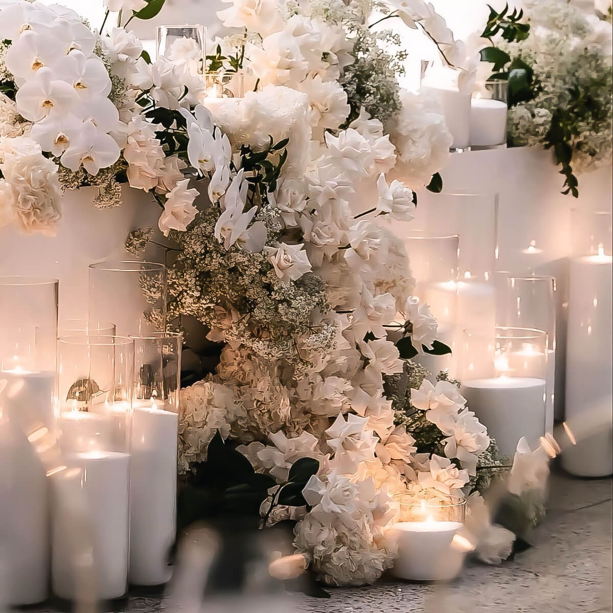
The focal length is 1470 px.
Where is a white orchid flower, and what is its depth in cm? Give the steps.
Position in the image: (45, 96)
Edge pixels: (15, 101), (74, 90)
Size in the image = sqrt((74 - 15)^2 + (101 - 90)^2) = 60 px
Actual size: about 7.8 cm
Depth = focal length * actual size / size in the image = 1470 * 7.8 / 60 = 191.1 cm
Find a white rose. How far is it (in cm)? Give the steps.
Position in the image: (178, 208)
Edge pixels: (166, 235), (189, 180)
Size in the image = sqrt((189 - 166)^2 + (235 - 180)^2) = 60 px
Actual size: about 8.6 cm
Depth = focal length * actual size / size in the image = 1470 * 8.6 / 60 = 210.7 cm
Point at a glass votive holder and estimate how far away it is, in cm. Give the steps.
Position in the image: (94, 463)
Edge pixels: (92, 595), (97, 336)
Size in the image = sqrt((97 - 92)^2 + (595 - 336)^2) = 259 px
Actual size: about 35.4 cm
Depth = focal length * actual size / size in the image = 1470 * 35.4 / 259 = 200.9 cm
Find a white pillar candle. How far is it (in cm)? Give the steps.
Position in the image: (153, 493)
Edge pixels: (149, 585), (155, 401)
Size in the image = sqrt((155 - 149)^2 + (585 - 401)^2) = 184 px
Actual size: about 26.3 cm
Depth = focal length * actual size / size in the image = 1470 * 26.3 / 184 = 210.1 cm
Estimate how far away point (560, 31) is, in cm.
301.5
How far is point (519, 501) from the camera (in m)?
2.507
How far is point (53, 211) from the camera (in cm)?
193.2
